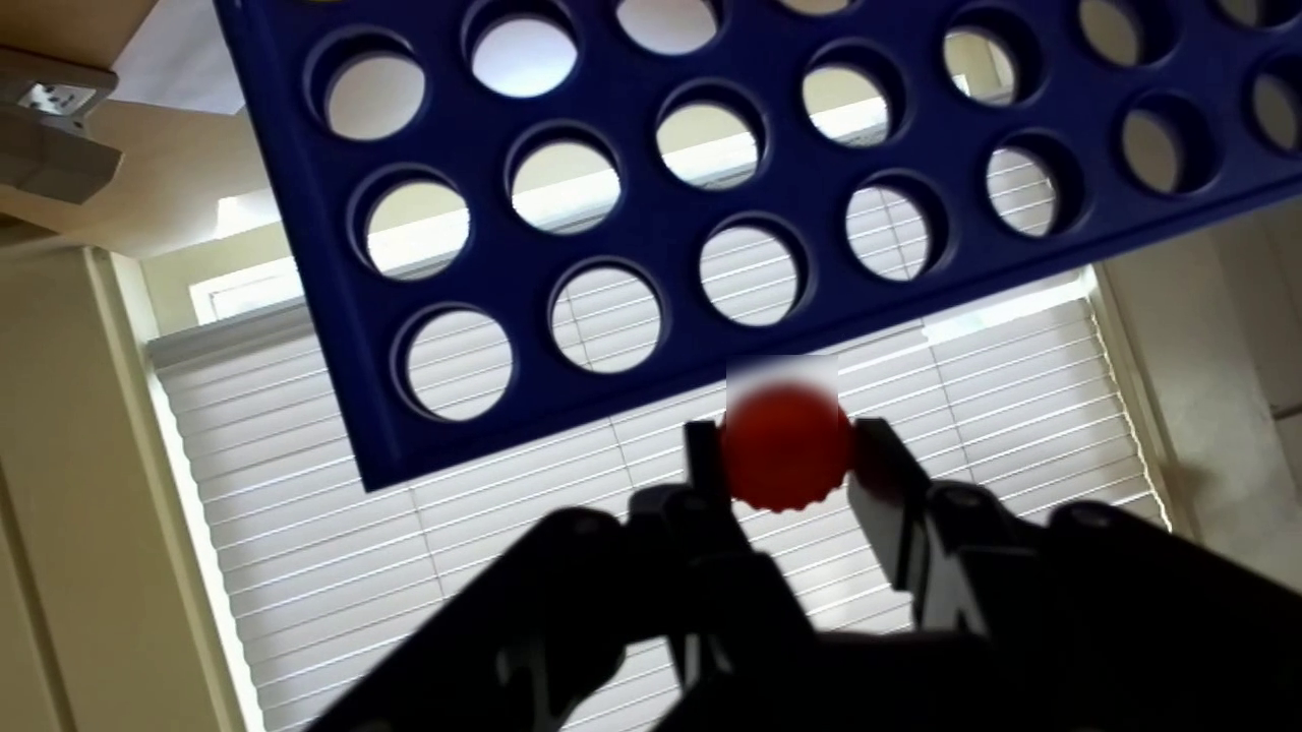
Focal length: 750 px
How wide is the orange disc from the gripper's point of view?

Roughly 2.7 cm.

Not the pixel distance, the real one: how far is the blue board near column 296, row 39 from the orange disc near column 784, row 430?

Roughly 13.4 cm.

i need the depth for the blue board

Roughly 16.1 cm.

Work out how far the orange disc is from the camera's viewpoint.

Roughly 15.4 cm.

